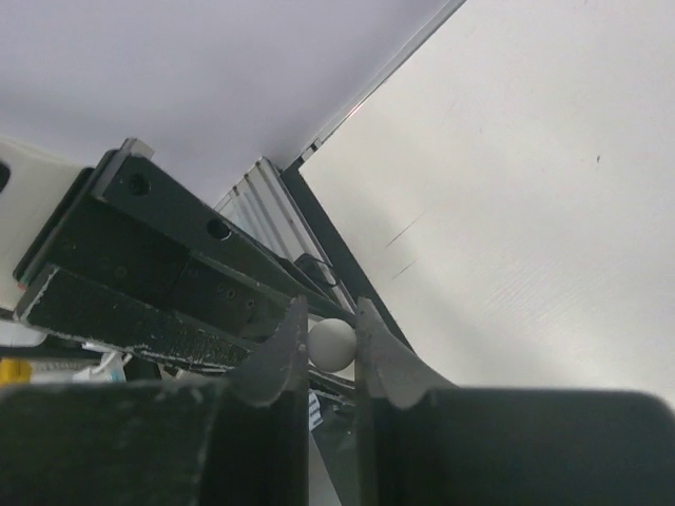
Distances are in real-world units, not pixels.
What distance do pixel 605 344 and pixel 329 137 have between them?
0.460m

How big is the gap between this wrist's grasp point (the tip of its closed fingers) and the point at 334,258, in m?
0.409

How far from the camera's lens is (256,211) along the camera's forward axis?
666mm

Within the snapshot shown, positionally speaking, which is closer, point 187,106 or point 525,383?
point 525,383

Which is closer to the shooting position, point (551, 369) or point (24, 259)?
point (24, 259)

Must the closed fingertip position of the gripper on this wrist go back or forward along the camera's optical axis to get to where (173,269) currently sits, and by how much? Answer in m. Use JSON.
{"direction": "forward", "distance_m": 0.024}

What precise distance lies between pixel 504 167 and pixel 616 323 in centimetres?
19.7

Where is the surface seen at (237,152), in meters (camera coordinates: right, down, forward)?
(-0.164, -0.172, 0.667)

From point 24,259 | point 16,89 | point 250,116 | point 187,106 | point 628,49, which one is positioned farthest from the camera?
point 250,116

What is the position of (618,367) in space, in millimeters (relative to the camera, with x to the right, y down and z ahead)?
(245, 95, 356)

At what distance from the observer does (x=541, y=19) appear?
484mm

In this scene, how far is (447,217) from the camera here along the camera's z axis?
48.2 cm

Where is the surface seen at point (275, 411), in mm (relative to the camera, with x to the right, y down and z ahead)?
(-8, 19, 52)

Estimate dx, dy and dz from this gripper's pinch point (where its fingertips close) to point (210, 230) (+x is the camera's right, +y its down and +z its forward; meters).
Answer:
(-0.049, -0.029, 0.012)

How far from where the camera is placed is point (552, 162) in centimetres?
43.3

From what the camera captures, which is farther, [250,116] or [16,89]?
[250,116]

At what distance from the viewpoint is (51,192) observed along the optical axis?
0.148m

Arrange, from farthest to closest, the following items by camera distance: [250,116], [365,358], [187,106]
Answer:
[250,116] → [187,106] → [365,358]

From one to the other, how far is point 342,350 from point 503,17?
553 mm

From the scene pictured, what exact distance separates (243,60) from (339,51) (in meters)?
0.138

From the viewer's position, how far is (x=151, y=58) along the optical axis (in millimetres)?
507

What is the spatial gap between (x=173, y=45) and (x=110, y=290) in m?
0.474

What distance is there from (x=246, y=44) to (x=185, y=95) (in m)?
0.109

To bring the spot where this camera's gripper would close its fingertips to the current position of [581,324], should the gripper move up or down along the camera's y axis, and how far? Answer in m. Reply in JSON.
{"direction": "down", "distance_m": 0.044}

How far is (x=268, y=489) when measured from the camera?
2.37 inches

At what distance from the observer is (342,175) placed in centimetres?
59.0

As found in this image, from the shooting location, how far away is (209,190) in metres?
0.706
